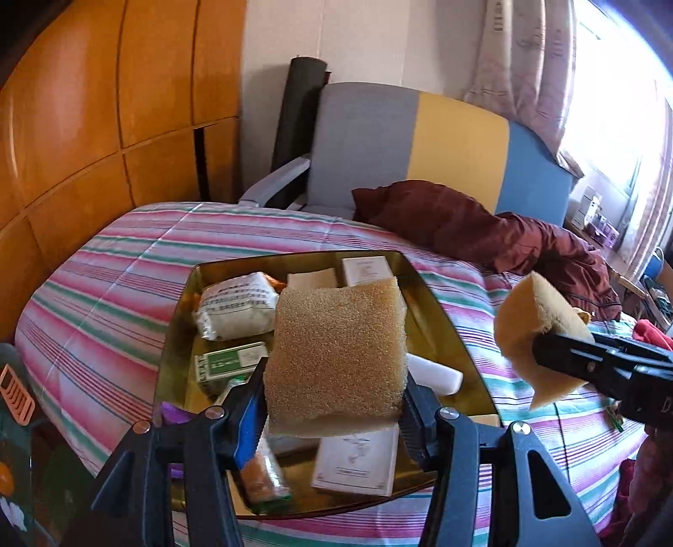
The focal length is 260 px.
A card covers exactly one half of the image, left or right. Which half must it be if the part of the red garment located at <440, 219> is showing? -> left
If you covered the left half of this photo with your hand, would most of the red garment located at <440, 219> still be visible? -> yes
